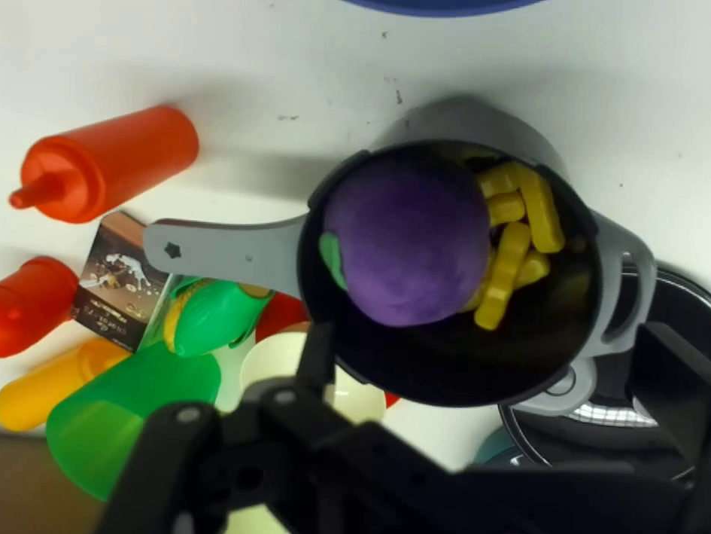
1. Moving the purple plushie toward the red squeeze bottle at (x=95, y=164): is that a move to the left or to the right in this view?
Left
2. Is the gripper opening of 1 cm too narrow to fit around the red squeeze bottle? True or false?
True
